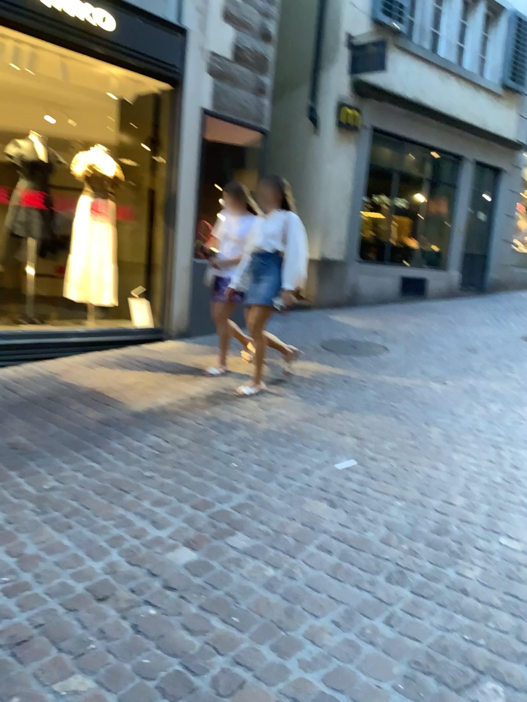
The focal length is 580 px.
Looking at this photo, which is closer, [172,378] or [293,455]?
[293,455]

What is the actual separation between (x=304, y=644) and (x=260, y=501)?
0.90 metres

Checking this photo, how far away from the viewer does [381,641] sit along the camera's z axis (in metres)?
1.72

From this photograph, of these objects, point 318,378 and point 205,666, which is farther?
point 318,378

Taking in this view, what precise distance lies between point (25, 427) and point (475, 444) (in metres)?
2.58

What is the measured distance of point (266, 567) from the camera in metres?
2.09

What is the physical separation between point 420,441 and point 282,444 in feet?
2.57

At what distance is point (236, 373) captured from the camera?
4664 millimetres

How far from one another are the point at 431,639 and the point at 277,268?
289 centimetres

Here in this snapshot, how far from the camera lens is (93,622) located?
1.79 metres

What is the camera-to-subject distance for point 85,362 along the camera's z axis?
15.9 feet

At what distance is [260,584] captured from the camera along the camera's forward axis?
199cm

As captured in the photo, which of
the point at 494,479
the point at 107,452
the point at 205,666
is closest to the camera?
the point at 205,666

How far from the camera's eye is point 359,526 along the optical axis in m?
2.38

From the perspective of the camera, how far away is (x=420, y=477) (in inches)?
112

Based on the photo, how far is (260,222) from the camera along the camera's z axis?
14.1 ft

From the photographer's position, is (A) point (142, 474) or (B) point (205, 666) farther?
(A) point (142, 474)

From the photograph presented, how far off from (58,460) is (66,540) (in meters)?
0.80

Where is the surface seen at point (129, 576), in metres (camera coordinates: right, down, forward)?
(-0.46, 0.81, 2.03)

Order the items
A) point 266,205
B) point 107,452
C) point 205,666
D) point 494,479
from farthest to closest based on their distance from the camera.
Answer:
point 266,205 → point 107,452 → point 494,479 → point 205,666

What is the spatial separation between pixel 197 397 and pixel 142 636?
7.72 feet

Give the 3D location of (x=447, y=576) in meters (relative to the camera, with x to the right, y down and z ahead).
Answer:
(0.65, 0.82, 2.06)

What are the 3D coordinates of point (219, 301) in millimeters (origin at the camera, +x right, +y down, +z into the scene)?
(-354, -344, 4828)
